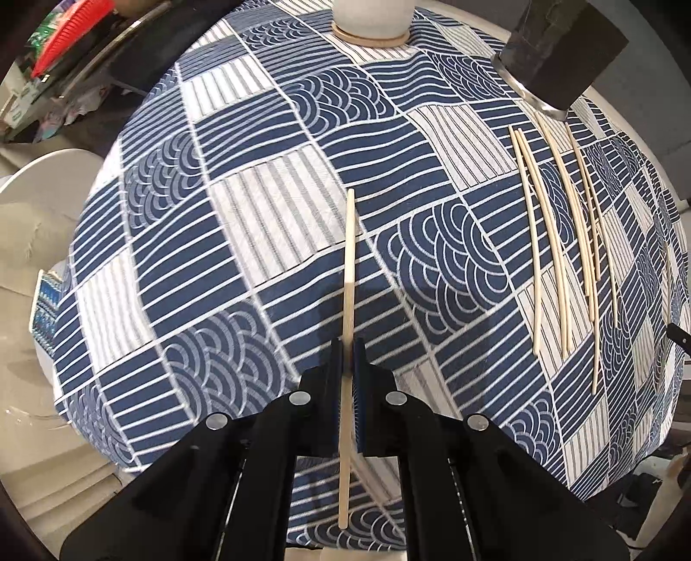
pale wooden chopstick position in the image ... (x=350, y=268)
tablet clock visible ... Nope.
camera-to-pixel (x=146, y=384) distance ... 11.4 cm.
camera range to pixel (x=356, y=195) ... 13.6 cm.
